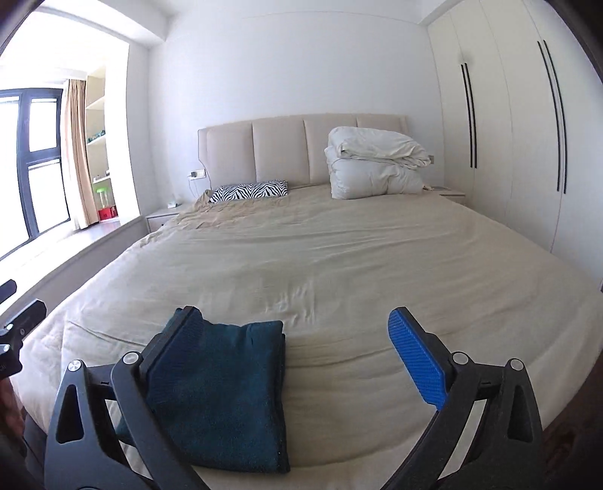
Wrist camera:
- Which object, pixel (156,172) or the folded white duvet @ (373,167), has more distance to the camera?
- pixel (156,172)
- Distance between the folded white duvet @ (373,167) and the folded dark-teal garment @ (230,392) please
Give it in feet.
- about 4.5 ft
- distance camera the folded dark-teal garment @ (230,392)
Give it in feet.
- about 0.9 ft
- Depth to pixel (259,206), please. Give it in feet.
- about 4.8 ft
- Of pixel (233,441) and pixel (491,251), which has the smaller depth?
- pixel (233,441)
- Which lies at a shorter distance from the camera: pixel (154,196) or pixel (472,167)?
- pixel (472,167)
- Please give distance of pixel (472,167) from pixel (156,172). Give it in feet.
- about 10.3 ft
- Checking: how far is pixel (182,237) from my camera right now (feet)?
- about 3.3 ft
